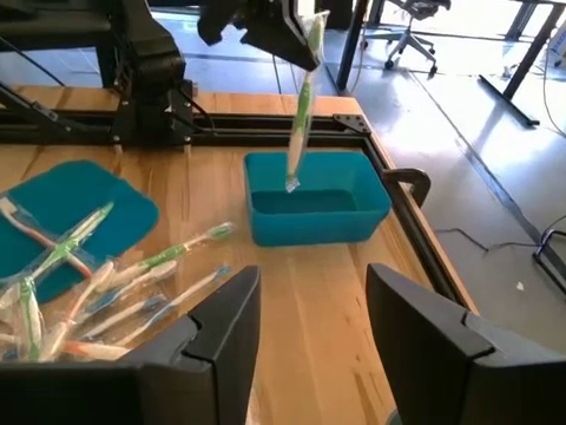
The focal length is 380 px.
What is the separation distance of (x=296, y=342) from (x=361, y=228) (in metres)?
0.176

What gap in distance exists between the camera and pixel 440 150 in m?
2.372

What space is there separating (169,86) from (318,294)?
1.249 ft

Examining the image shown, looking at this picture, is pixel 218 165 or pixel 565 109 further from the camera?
pixel 565 109

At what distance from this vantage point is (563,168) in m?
2.415

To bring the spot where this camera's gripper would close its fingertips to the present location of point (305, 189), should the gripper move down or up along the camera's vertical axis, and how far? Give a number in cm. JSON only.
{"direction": "up", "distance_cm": 5.5}

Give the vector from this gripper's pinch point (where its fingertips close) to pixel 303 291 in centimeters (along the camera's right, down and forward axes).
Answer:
(1.4, 7.7, 35.8)

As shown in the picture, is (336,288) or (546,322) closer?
(336,288)

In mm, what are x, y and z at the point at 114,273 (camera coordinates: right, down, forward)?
(-188, 68, 425)

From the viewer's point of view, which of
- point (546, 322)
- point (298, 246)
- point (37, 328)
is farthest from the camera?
point (546, 322)

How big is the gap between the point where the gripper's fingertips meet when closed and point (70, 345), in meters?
0.348

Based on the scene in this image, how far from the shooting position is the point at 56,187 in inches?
20.77

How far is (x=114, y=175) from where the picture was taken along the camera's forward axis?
564 mm

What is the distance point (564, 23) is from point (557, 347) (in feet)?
12.862

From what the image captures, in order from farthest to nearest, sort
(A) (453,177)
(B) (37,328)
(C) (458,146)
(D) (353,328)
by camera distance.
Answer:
(C) (458,146), (A) (453,177), (D) (353,328), (B) (37,328)

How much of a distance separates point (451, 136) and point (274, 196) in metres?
2.298

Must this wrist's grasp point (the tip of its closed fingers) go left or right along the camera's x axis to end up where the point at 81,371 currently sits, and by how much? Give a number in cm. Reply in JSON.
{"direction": "left", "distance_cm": 2.9}

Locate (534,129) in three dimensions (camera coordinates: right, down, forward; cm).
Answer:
(182.5, -60.3, 274.0)

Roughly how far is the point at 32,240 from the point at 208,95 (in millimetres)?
418

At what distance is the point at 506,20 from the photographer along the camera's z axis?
12.811 ft

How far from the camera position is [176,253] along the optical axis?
468 millimetres

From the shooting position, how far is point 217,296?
0.082 meters

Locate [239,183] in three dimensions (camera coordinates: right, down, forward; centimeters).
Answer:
(-6.6, -4.5, 59.0)

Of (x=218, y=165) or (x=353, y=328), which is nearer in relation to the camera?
(x=353, y=328)

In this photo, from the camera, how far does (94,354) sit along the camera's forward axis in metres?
0.362

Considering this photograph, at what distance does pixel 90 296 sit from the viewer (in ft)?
1.302

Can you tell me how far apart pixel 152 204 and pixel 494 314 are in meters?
1.513
